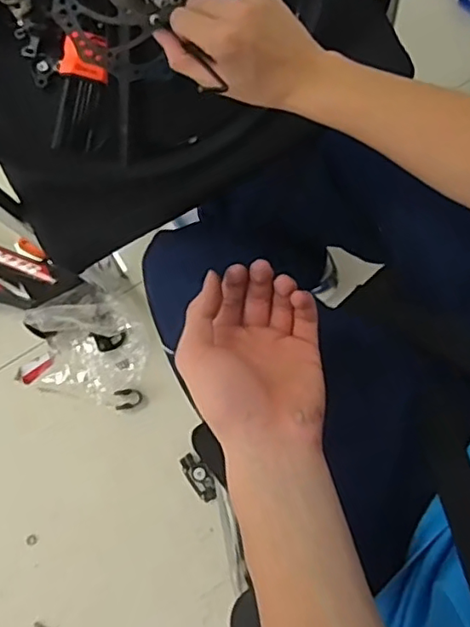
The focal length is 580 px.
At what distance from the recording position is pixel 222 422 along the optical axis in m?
0.356

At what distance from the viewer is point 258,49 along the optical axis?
1.317 feet

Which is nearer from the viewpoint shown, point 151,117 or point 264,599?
point 264,599

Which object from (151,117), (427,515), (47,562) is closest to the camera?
(427,515)

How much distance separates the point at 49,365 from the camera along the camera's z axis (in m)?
1.064

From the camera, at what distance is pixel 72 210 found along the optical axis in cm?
68.9

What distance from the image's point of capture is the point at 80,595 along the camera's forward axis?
40.81 inches

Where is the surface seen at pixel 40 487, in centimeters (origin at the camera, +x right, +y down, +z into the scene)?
(-32.5, 28.5, 105.4)

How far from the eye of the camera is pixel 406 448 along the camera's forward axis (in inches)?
18.43

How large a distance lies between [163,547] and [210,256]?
63.1cm

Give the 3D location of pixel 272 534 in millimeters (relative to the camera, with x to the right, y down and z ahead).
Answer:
(22, 120, 344)

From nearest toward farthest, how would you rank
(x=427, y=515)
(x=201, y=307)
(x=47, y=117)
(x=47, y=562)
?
(x=201, y=307), (x=427, y=515), (x=47, y=117), (x=47, y=562)

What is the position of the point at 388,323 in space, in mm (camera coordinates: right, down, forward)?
(142, 6, 536)

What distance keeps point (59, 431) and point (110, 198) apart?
0.546 meters

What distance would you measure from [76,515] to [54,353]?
10.73 inches

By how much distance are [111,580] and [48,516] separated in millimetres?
147

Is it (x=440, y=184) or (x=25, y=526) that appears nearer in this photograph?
(x=440, y=184)

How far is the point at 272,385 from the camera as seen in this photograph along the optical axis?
0.372 meters

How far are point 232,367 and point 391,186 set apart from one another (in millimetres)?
260

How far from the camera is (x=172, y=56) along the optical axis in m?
0.439

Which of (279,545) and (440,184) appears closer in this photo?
(279,545)

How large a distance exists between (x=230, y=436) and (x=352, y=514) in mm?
179

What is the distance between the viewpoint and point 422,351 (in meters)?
0.520
